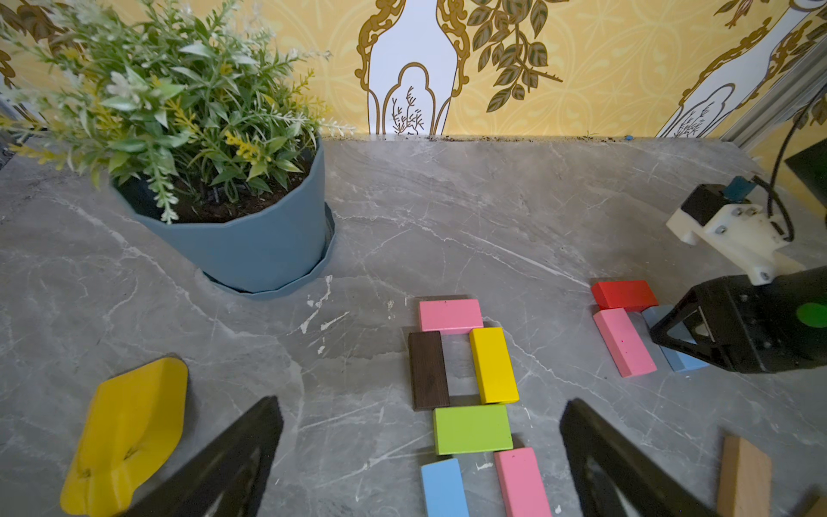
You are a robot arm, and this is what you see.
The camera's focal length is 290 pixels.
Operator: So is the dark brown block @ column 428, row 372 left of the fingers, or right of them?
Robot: Right
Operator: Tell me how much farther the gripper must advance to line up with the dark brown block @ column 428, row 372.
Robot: 115 mm
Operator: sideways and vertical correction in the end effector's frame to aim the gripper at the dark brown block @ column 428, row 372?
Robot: 11 mm right, 112 mm down
